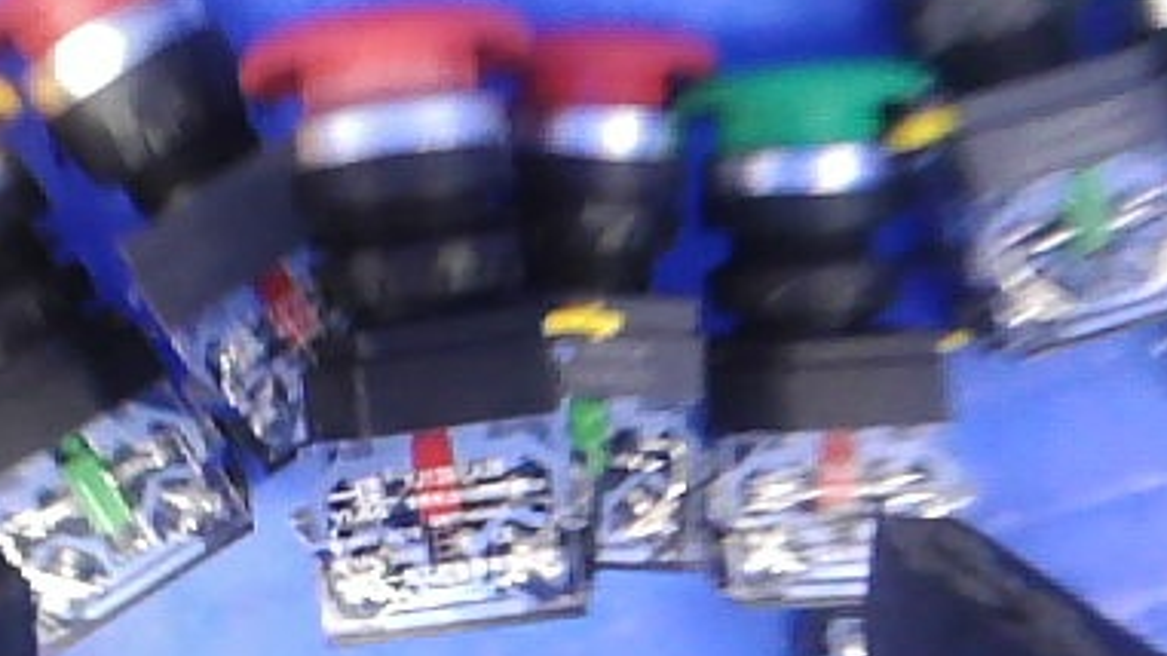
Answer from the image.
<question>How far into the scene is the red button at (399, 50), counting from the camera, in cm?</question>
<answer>Roughly 18.7 cm from the viewpoint.</answer>
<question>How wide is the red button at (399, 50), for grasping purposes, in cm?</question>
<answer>About 1.1 cm, judging by the image.</answer>
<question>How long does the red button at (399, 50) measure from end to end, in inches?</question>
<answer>Around 1.5 in, longest side.</answer>
